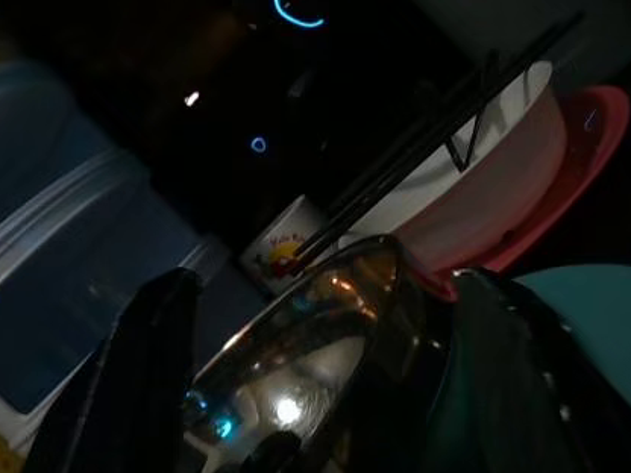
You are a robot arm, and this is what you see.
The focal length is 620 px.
1. Is the point at (x=299, y=214) nearer than 100 centimeters to the camera or not?
Yes
2. I need the depth offset of the point at (x=47, y=82) relative to the point at (x=317, y=463), please. Report lengths in cm.
38.0 centimeters, approximately.
3. closer to camera: the point at (x=530, y=249) or the point at (x=531, y=2)?
That would be the point at (x=530, y=249).
4. How far is the point at (x=97, y=253) from me, looking through this camera in cm?
Somewhere near 49.3 centimeters.
5. Give me the depth of the point at (x=490, y=193). Report lengths in cm.
I'd estimate 31.2 centimeters.
6. Between the point at (x=530, y=249) and the point at (x=490, y=193), what's the distance in cm?
About 3.3 centimeters.
